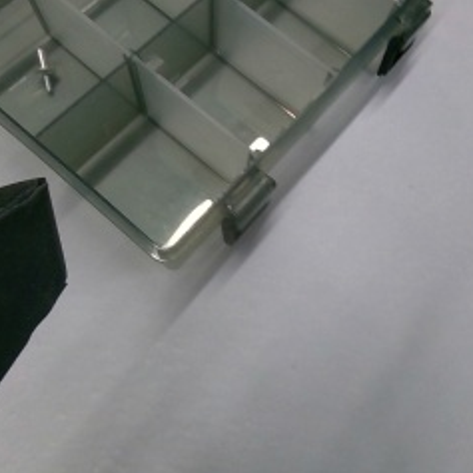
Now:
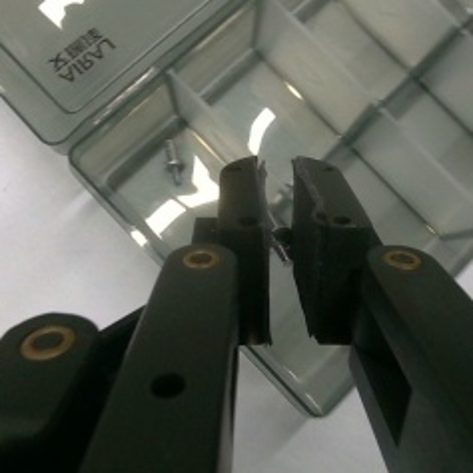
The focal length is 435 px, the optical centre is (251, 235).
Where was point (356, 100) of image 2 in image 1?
out of view
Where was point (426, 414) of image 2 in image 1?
on the gripper
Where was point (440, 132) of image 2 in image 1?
[302, 40]
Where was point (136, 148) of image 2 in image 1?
[10, 65]
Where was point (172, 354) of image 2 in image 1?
on the gripper
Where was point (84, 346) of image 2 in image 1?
on the gripper
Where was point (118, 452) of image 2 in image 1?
on the gripper
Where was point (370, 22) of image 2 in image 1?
out of view
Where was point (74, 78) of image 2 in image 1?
out of view
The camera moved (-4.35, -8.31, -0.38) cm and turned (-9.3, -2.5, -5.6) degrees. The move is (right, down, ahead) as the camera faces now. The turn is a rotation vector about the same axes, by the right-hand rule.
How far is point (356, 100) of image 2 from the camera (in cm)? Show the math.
Match in image 1: out of view, so can't triangulate
Estimated depth ~ 16.9 cm
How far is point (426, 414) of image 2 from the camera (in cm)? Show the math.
Match in image 1: it moves with the camera, so can't triangulate
Estimated depth ~ 6.0 cm
